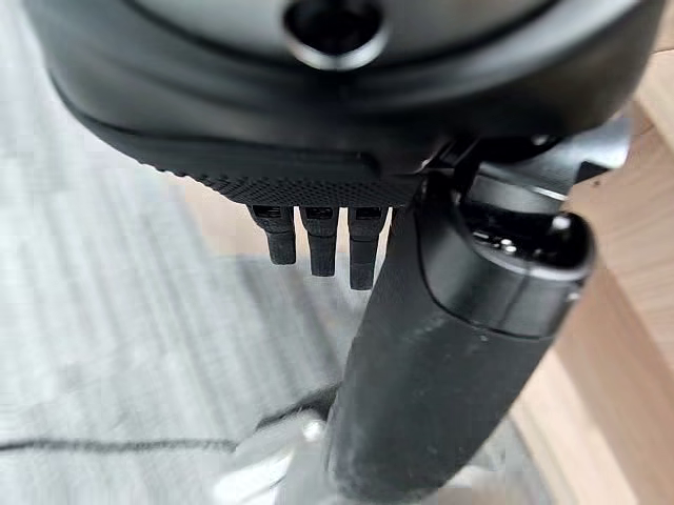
1. What's the distance from my viewpoint to point [77, 154] in metres?
0.572 m
2. Seen from the camera, which is farther off, point [435, 119] or point [190, 396]?
point [190, 396]
3. How far is point [263, 215] from where the picture was taken in metres?
0.126 m
4. the depth at point [451, 427] in metres?
0.076 m
5. Checking: how far is point [190, 396] from point [451, 427] in metres?
0.541 m
6. What distance is there between point [263, 215] and point [77, 154] in metres?
0.661 m
7. What depth does the camera see point [131, 441] at in metres?
0.478 m
8. What is the true 3D distance from point [435, 119] to point [131, 441] in metres?
0.619 m
